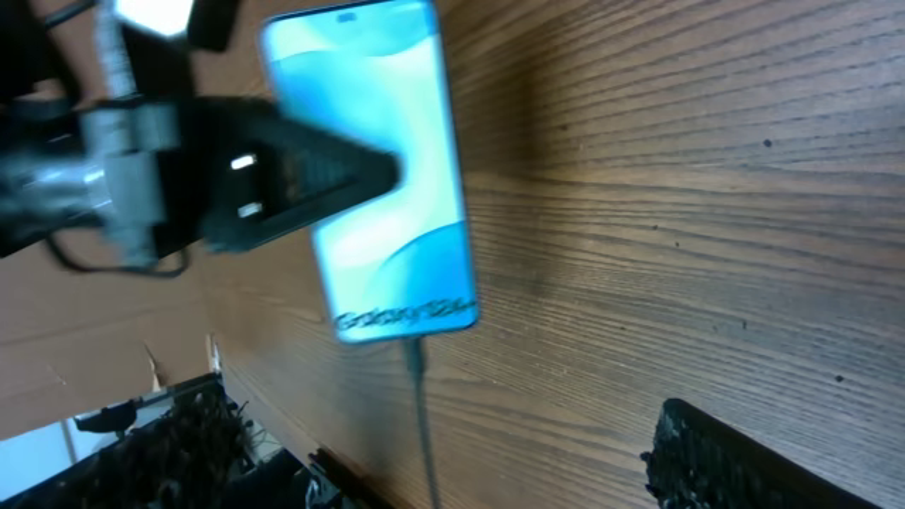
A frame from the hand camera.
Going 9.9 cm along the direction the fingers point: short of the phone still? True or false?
True
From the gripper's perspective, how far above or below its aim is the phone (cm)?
Up 6.6 cm
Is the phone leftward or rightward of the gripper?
Left
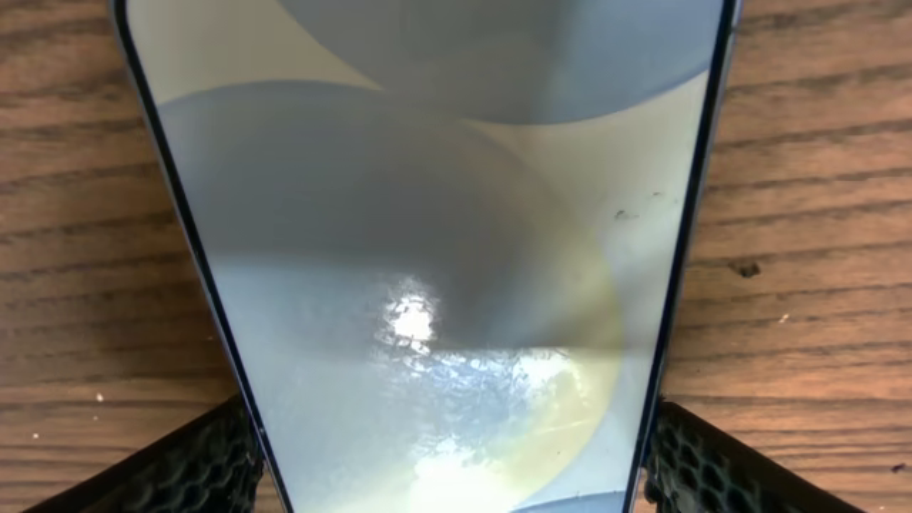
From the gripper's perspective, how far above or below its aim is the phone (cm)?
Up 5.6 cm
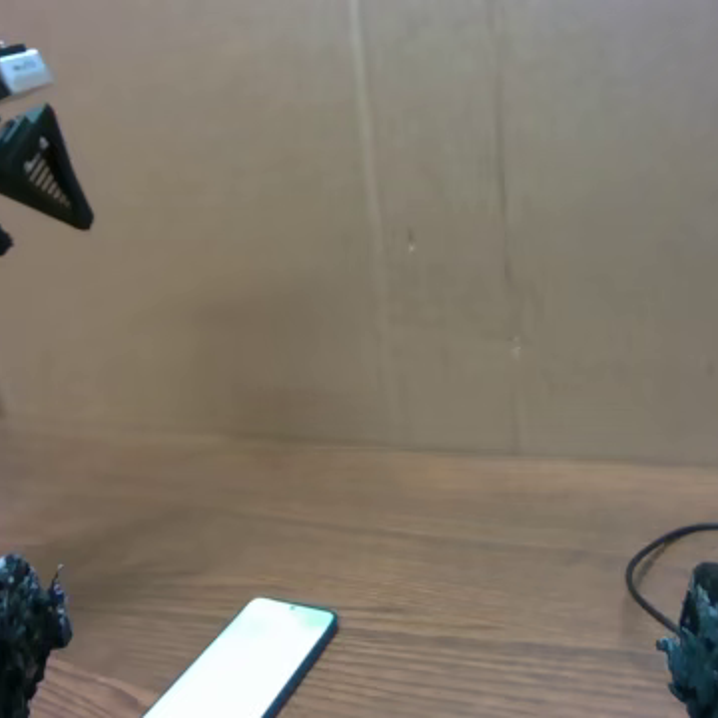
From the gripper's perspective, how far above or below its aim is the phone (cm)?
Down 28.4 cm
